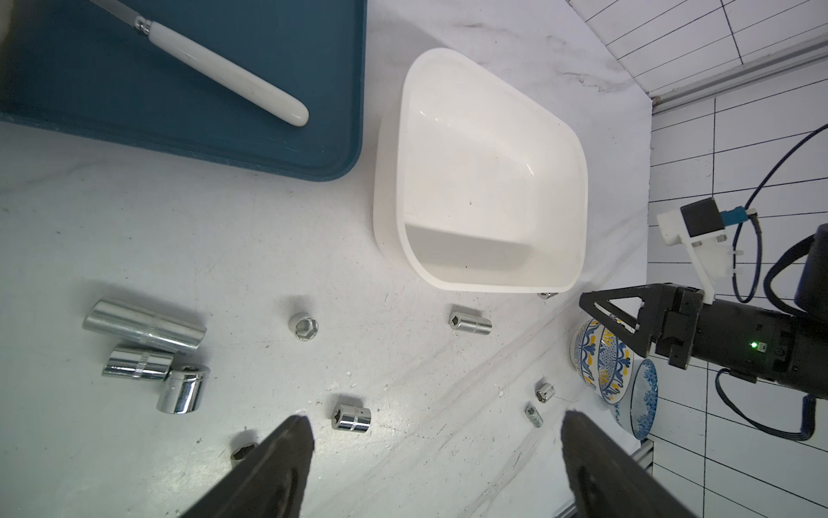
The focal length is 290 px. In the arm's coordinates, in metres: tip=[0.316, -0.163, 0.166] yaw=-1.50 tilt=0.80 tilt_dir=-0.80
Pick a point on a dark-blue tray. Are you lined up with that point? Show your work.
Dark-blue tray: at (87, 80)
Spot straight below the gripper: (305, 340)
Offset right in the image ~ -0.102 m
Offset up in the image ~ 0.137 m
Image right, in the arm's axes = (cos(yaw), sin(yaw)) = (cos(-1.50), sin(-1.50)) = (0.071, -0.997)
Image up, in the arm's axes = (-sin(yaw), cos(yaw)) = (0.997, 0.071)
Move = offset right * image right + offset up * image up = -0.102 * (0.071, -0.997) + 0.137 * (0.997, 0.071) = (0.129, 0.111) m
Target = tip + move = (0.316, -0.163) + (0.129, 0.111) = (0.445, -0.052) m
Length of the move = sqrt(0.129**2 + 0.111**2) = 0.170 m
Lined up (within 0.02 m)? 0.170 >= 0.02, so no
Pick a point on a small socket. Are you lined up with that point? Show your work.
Small socket: at (544, 393)
Spot straight below the gripper: (305, 340)
Offset right in the image ~ 0.319 m
Offset up in the image ~ -0.121 m
Image right, in the arm's axes = (cos(yaw), sin(yaw)) = (cos(-1.50), sin(-1.50)) = (0.071, -0.997)
Image up, in the arm's axes = (-sin(yaw), cos(yaw)) = (0.997, 0.071)
Move = offset right * image right + offset up * image up = 0.319 * (0.071, -0.997) + (-0.121) * (0.997, 0.071) = (-0.098, -0.327) m
Target = tip + move = (0.316, -0.163) + (-0.098, -0.327) = (0.218, -0.490) m
Length of the move = sqrt((-0.098)**2 + (-0.327)**2) = 0.341 m
Lined up (within 0.02 m)? 0.341 >= 0.02, so no
